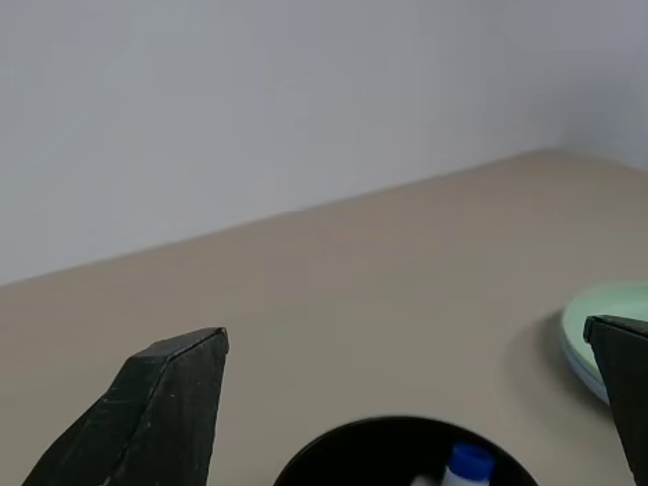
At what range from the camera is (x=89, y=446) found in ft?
0.207

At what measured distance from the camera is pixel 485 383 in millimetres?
374

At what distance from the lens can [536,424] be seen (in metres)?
0.333

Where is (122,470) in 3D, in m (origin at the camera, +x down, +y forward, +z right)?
(0.026, 0.061, -0.023)

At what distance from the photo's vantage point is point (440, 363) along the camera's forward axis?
0.397 m

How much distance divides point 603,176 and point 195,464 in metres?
0.832

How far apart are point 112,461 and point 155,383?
0.044 ft

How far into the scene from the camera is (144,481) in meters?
0.065

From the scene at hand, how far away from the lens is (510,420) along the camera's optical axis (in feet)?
1.110

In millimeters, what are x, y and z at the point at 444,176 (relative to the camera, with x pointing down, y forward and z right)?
(-98, 805, 178)

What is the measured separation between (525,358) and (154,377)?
0.373m

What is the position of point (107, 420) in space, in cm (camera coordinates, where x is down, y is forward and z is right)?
(2.2, 6.7, -2.6)

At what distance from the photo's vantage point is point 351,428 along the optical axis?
158 mm

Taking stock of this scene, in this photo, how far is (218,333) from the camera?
0.103 meters

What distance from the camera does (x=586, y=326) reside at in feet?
0.339
